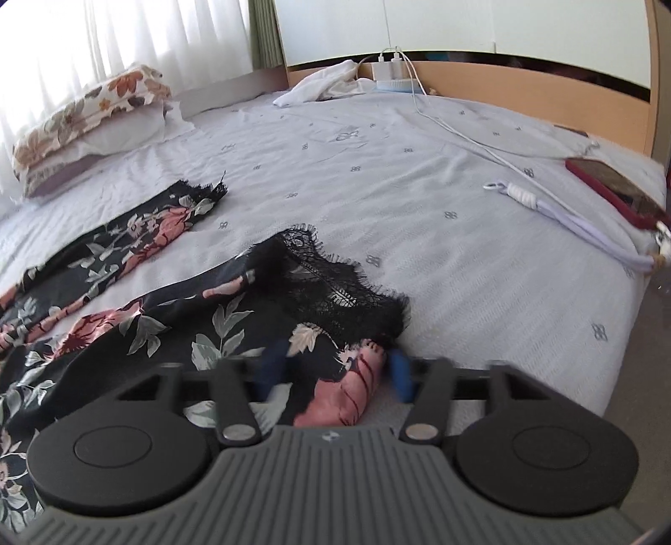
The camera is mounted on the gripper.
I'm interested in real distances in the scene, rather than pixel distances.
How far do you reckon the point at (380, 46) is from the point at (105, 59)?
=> 1.293 m
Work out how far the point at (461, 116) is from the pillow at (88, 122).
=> 1.179 m
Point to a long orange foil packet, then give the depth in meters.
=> I can't see the long orange foil packet here.
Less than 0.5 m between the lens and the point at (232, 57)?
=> No
